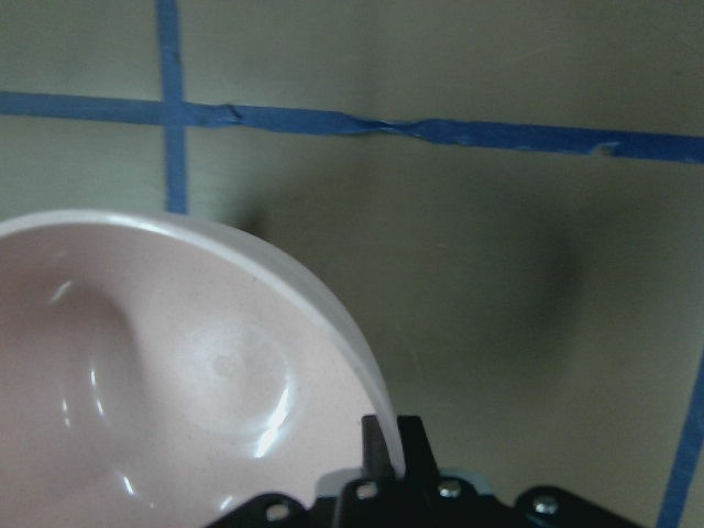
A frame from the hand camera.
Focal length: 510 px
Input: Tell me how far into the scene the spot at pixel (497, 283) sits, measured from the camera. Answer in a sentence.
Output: In camera coordinates, the spot at pixel (497, 283) has a depth of 21.3 cm.
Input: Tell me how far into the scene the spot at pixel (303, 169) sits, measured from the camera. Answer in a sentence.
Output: In camera coordinates, the spot at pixel (303, 169) has a depth of 21.3 cm.
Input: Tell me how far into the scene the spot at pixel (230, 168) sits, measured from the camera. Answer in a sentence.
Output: In camera coordinates, the spot at pixel (230, 168) has a depth of 21.7 cm.
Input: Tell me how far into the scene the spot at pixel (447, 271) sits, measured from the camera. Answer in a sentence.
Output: In camera coordinates, the spot at pixel (447, 271) has a depth of 21.5 cm.
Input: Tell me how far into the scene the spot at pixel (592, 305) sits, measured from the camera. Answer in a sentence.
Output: In camera coordinates, the spot at pixel (592, 305) has a depth of 21.0 cm.
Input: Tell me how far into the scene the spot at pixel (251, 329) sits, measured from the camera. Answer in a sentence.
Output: In camera coordinates, the spot at pixel (251, 329) has a depth of 20.0 cm.
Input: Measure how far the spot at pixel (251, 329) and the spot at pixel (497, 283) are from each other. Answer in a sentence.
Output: The distance of the spot at pixel (251, 329) from the spot at pixel (497, 283) is about 10.3 cm.
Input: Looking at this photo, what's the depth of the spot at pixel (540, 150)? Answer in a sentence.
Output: By my estimate, the spot at pixel (540, 150) is 19.7 cm from the camera.
